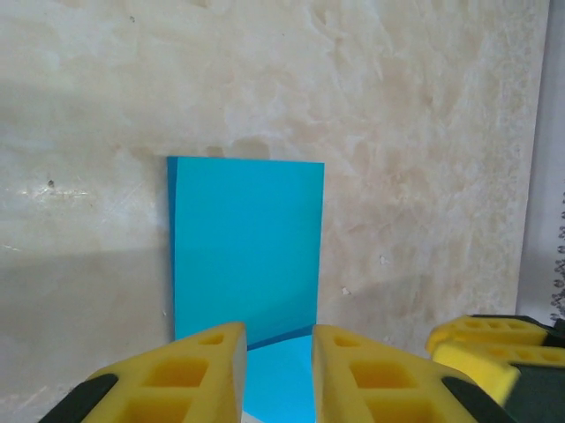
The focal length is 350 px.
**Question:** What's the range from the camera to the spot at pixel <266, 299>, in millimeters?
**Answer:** 194 millimeters

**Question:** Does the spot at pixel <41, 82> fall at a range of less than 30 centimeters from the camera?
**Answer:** yes

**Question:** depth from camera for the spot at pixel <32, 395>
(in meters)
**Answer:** 0.129 meters

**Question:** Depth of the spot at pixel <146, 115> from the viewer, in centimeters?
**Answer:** 14.8 centimeters

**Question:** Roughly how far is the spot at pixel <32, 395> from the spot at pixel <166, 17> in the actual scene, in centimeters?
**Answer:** 16.1 centimeters

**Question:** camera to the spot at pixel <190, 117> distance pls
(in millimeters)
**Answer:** 161 millimeters

